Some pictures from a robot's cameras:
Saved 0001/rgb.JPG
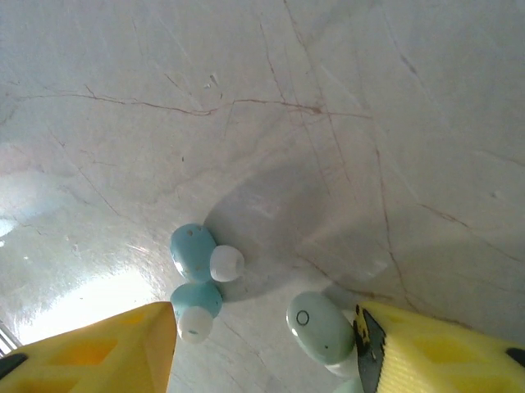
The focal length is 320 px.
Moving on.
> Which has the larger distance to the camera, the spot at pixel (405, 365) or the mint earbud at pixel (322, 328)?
the mint earbud at pixel (322, 328)
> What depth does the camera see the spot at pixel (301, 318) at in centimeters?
9.2 centimeters
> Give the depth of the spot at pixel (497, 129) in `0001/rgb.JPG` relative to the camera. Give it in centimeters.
6.6 centimeters
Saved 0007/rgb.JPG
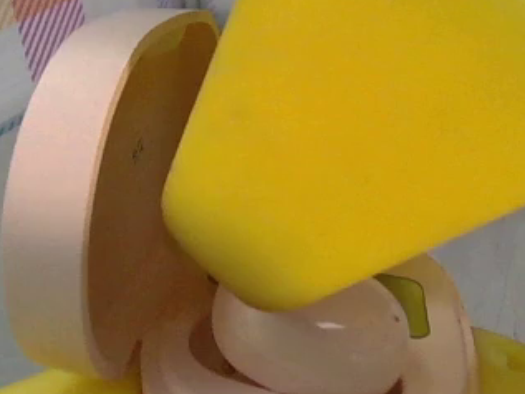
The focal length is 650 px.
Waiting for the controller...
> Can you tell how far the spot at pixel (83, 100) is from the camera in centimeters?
5.6 centimeters
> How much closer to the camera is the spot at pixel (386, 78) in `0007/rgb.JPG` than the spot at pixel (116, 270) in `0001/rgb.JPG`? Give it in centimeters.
12.0 centimeters
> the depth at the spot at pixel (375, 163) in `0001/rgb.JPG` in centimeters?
8.1 centimeters
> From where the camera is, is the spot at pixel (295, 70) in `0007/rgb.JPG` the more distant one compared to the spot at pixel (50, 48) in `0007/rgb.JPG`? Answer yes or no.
no
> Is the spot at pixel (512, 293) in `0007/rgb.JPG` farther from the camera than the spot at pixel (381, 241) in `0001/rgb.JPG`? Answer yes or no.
yes
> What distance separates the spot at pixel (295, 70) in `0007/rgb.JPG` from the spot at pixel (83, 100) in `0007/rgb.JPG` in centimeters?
2.1 centimeters
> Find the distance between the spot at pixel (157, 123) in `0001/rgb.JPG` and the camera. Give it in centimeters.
11.7 centimeters
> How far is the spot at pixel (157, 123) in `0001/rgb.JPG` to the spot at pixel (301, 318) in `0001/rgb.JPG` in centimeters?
8.2 centimeters
